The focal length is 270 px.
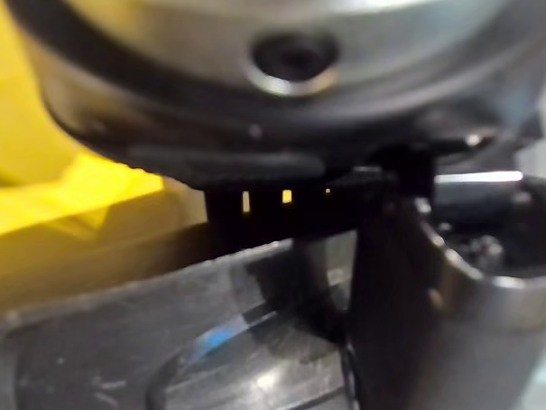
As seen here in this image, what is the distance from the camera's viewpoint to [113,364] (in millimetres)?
77

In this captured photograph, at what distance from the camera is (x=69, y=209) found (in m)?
0.126

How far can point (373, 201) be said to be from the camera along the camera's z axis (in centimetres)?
6.5

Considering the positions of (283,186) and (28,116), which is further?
(28,116)

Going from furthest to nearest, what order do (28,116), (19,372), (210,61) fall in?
(28,116), (19,372), (210,61)

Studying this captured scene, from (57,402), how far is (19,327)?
0.082ft

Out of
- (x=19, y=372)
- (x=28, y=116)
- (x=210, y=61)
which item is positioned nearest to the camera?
(x=210, y=61)

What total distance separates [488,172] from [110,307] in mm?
96

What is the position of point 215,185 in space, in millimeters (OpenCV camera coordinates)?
(-16, -5, 76)

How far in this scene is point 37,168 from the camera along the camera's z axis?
123mm

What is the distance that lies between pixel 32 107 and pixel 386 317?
156 millimetres

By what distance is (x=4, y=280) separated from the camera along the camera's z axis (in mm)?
85

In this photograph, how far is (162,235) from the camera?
0.287 ft

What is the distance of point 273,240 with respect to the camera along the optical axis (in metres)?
0.076

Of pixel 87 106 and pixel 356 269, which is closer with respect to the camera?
pixel 87 106

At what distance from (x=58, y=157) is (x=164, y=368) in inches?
4.05

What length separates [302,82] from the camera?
0.045m

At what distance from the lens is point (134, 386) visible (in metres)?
0.080

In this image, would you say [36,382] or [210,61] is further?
[36,382]

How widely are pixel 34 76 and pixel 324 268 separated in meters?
0.081

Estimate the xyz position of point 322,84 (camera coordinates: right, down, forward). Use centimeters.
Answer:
(0.8, -2.0, 4.5)

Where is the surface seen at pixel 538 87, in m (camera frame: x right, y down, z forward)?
(0.070, -0.031, 0.069)

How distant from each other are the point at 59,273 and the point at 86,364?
0.090ft
